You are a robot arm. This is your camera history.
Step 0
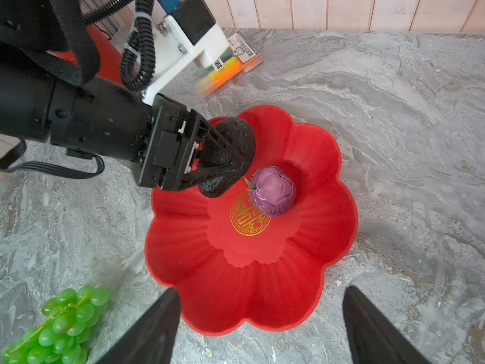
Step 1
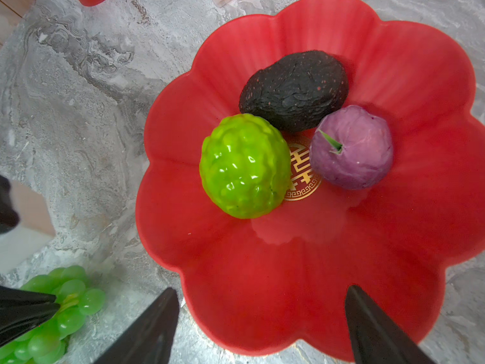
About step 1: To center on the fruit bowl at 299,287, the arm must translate right.
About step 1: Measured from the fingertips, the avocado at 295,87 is 13.7 cm away.
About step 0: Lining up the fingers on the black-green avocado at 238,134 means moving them 2.8 cm left and 2.3 cm up.
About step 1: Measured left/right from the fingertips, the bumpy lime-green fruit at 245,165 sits 1.3 cm left.
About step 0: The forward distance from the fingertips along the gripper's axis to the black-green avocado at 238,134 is 16.4 cm.
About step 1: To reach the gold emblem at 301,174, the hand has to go right.
